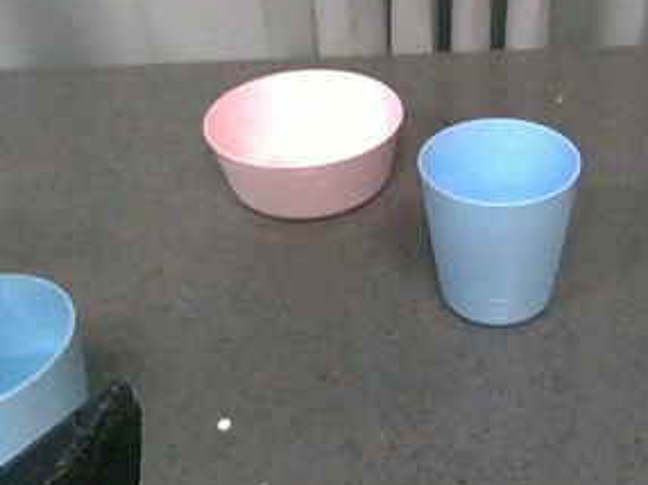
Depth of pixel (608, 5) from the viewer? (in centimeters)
Roughly 69.1 centimeters.
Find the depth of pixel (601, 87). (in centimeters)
Roughly 64.2 centimeters.
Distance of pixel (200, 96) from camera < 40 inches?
Yes.
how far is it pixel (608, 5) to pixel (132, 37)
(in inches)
Roughly 15.0 inches.
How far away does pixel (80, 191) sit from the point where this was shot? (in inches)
Roughly 23.0 inches.
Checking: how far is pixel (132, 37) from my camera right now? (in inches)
Roughly 29.1 inches.
